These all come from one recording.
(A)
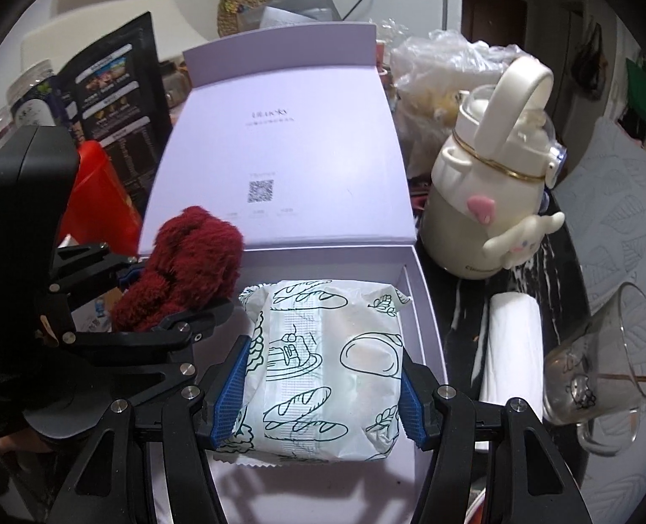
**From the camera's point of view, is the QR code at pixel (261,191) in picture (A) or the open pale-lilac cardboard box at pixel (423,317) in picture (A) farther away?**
the QR code

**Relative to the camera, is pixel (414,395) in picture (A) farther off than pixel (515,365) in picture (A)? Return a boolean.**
false

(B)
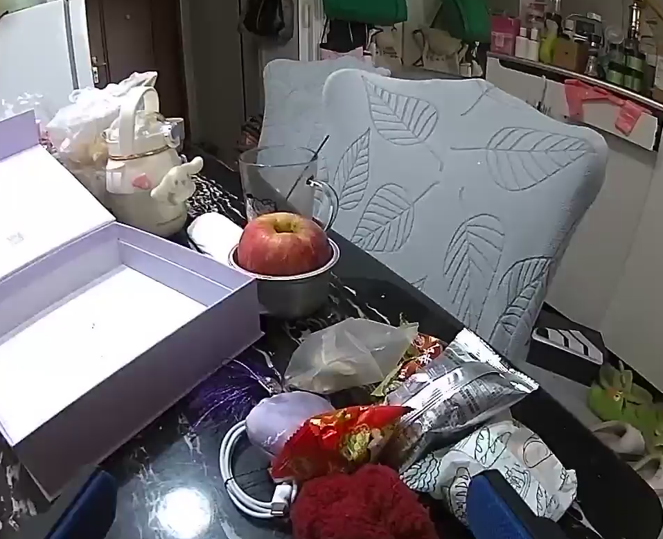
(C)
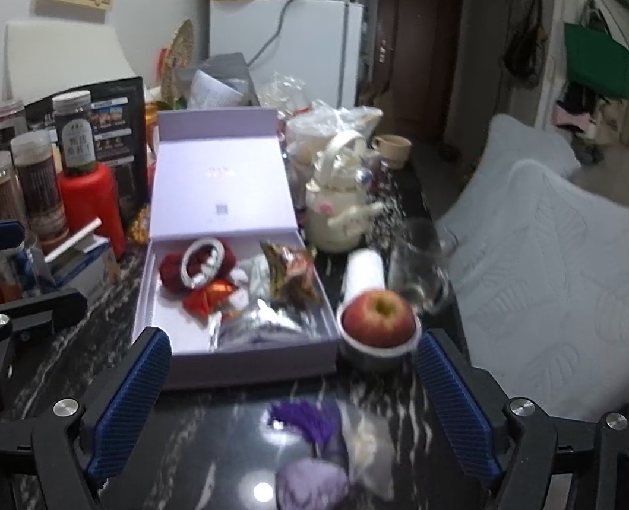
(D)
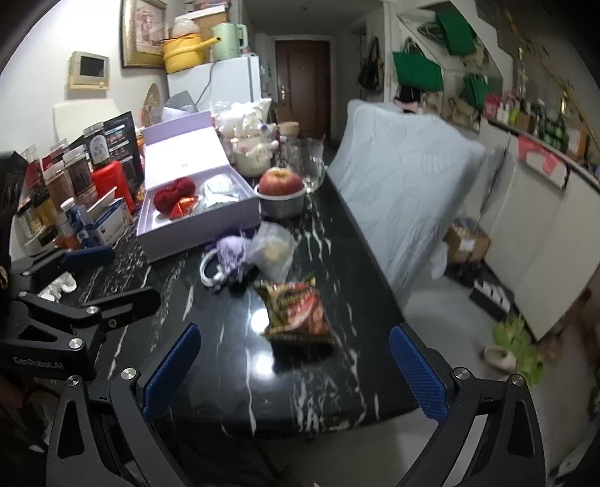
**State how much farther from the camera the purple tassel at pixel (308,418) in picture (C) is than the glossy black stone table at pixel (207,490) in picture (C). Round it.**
around 8 cm

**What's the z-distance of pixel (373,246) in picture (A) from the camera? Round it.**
around 18 cm

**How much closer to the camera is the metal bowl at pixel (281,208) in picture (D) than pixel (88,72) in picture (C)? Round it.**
19 cm

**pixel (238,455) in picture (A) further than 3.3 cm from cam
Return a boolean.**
true

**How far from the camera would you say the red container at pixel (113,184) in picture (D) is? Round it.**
around 41 cm

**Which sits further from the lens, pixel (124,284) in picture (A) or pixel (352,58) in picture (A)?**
pixel (352,58) in picture (A)

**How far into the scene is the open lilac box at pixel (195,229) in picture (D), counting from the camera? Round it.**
around 36 cm

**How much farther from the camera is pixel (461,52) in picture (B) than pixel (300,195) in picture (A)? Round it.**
209 cm

